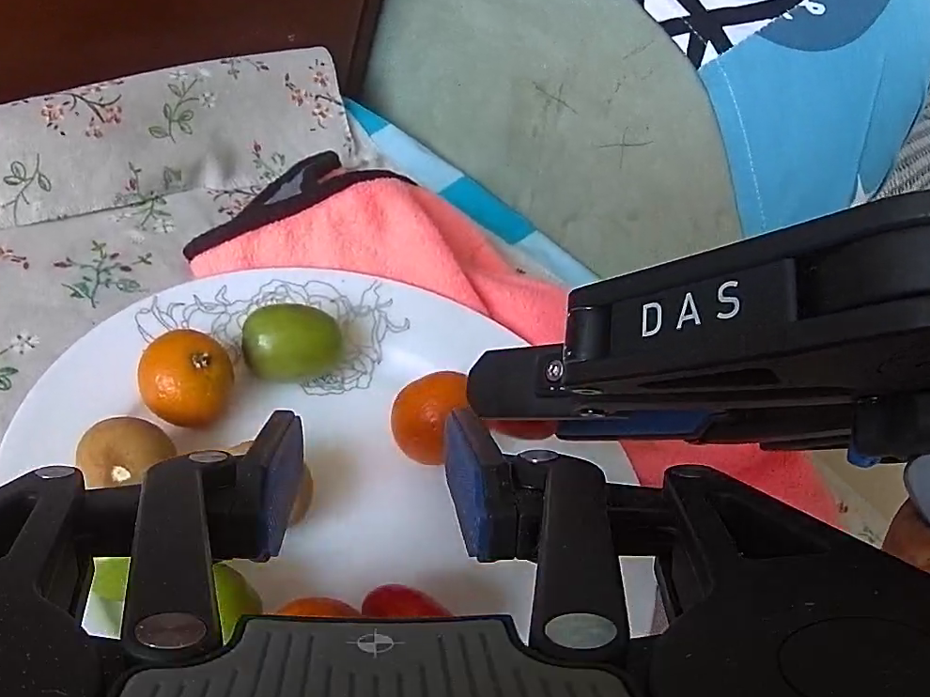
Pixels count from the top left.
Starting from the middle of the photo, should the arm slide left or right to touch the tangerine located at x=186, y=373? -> Left.
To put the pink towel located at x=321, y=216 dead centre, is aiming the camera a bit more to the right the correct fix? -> No.
